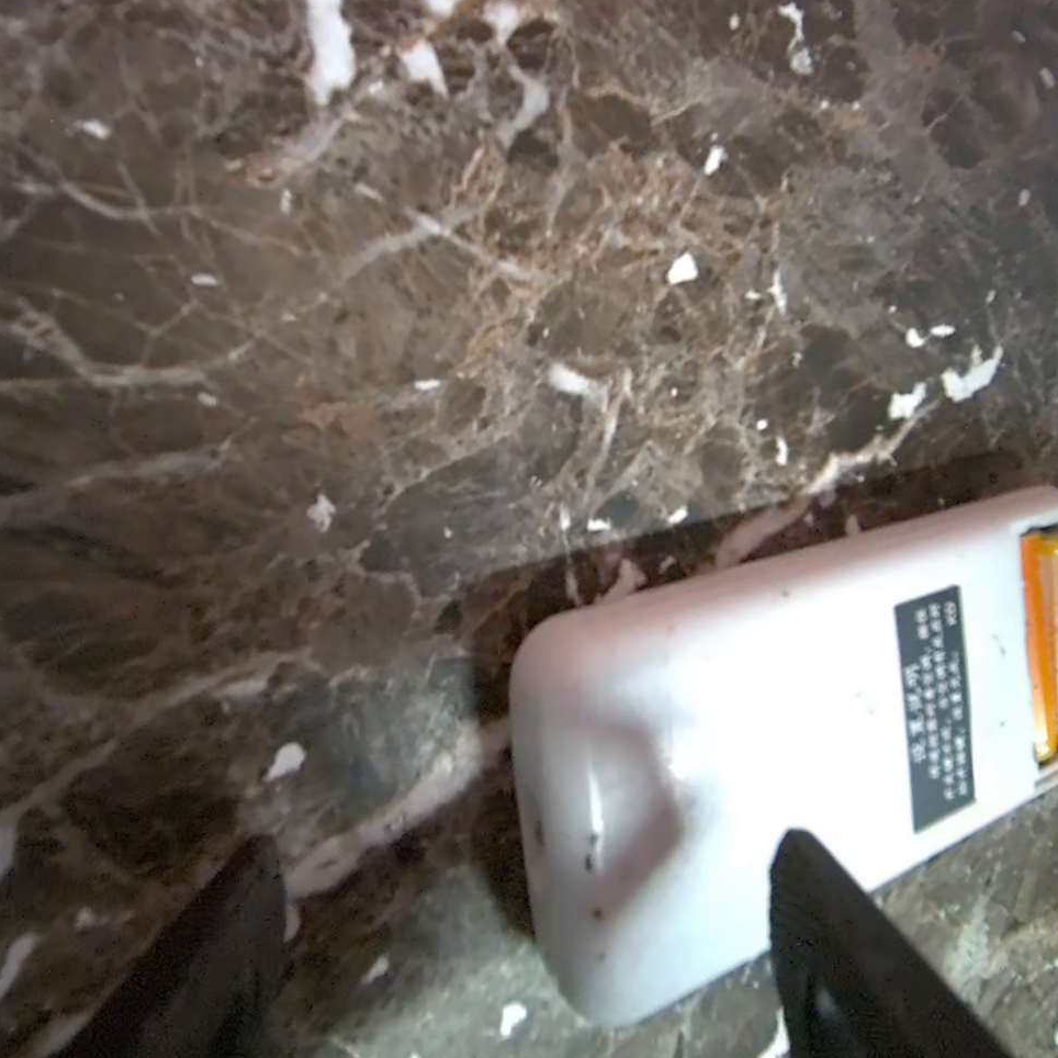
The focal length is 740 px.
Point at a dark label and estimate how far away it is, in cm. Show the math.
Position in the image: (926, 620)
Endpoints: (927, 595), (945, 816)
Apparent span = sqrt((945 - 927)^2 + (816 - 595)^2) = 222 px
True span ≈ 3.7 cm
Distance = focal length * true span / apparent span = 740 * 3.7 / 222 = 12.3 cm
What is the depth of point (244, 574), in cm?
9.7
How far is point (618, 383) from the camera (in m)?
0.12
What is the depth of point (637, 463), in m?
0.12
